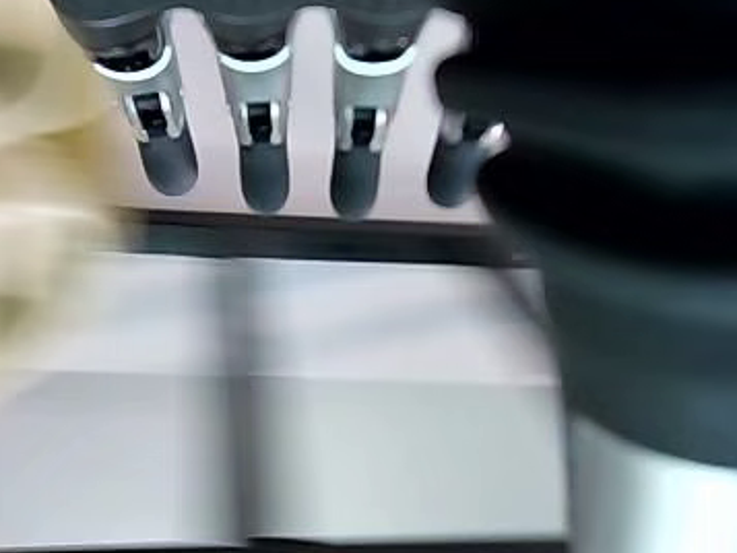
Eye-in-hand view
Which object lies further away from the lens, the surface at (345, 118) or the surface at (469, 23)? the surface at (345, 118)
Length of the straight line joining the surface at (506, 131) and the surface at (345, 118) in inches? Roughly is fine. about 4 inches
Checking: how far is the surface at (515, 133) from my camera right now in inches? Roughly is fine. about 3 inches
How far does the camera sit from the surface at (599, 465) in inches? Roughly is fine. about 3 inches
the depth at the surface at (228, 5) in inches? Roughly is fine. about 4 inches
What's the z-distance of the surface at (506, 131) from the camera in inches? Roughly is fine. about 3 inches
